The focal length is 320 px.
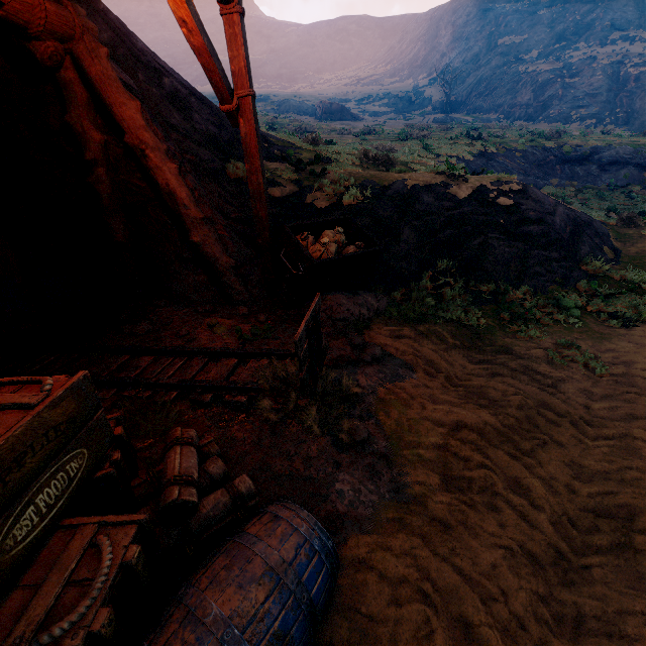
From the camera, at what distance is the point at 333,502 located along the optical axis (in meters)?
2.57

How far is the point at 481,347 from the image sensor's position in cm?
505

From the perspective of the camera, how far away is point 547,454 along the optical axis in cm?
316

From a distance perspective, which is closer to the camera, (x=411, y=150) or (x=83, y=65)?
(x=83, y=65)

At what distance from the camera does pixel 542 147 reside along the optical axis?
65.2 ft

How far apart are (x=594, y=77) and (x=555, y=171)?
33.4 m

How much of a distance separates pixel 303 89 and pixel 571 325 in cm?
9080

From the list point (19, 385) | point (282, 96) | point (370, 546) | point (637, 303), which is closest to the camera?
point (19, 385)

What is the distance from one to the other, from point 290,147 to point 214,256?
695cm

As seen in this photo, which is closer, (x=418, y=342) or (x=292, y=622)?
(x=292, y=622)

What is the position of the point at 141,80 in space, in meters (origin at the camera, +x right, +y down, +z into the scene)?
(-3.54, -4.74, 6.30)

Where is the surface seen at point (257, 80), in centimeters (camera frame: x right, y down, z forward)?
(-1604, -5980, 7956)

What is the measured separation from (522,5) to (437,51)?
48.9ft

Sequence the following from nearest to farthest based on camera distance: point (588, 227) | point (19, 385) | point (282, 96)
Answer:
point (19, 385)
point (588, 227)
point (282, 96)

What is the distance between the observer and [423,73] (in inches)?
2579

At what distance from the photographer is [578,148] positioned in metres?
19.7

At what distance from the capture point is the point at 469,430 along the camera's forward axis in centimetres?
340

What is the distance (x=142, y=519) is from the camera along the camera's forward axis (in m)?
1.81

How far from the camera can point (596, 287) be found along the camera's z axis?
6371 millimetres

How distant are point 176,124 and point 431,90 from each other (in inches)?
2595

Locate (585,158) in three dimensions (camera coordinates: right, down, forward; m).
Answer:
(15.61, -9.74, 19.17)

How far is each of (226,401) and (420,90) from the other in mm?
71320

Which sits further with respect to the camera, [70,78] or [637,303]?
[637,303]
